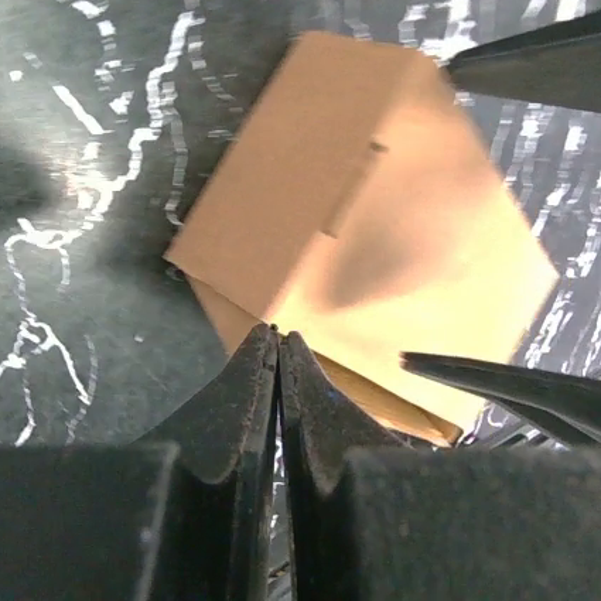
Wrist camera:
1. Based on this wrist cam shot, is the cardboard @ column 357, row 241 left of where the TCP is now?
No
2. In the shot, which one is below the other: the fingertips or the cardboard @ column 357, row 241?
The fingertips
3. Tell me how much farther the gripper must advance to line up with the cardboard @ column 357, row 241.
0.041 m
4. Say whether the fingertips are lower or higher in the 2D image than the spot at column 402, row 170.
Lower
